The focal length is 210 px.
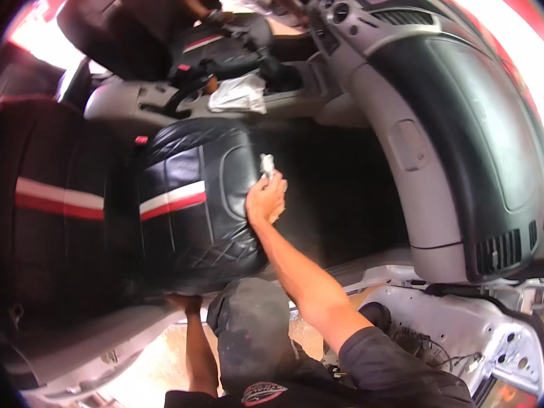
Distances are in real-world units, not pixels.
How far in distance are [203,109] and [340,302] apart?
687mm

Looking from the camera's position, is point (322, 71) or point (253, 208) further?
point (322, 71)

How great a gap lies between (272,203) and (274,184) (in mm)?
47

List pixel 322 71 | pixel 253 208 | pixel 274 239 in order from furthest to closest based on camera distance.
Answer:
pixel 322 71, pixel 253 208, pixel 274 239

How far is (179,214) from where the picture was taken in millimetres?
521

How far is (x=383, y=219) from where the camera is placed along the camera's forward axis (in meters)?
0.947

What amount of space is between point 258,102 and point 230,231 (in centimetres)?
39.2

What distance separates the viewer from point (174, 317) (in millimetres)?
568

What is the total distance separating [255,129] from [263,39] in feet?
1.358

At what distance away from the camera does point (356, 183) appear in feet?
2.895

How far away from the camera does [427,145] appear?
28.7cm

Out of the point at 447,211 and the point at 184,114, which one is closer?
the point at 447,211

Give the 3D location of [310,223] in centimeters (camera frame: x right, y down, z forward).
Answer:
(16.2, 8.4, 87.2)

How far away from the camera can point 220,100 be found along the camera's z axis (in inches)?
24.09

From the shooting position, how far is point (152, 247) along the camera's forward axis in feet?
1.693

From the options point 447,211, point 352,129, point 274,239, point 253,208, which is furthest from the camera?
point 352,129

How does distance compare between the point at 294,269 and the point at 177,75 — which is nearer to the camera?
the point at 294,269

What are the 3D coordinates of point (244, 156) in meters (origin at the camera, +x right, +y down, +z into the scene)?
(-0.074, -0.128, 0.552)

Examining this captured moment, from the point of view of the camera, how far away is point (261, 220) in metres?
0.467

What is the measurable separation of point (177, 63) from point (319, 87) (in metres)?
0.559

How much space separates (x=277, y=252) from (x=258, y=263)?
128 mm

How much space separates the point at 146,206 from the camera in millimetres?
541

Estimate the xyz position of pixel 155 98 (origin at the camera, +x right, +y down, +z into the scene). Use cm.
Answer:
(-37.1, -33.2, 52.4)
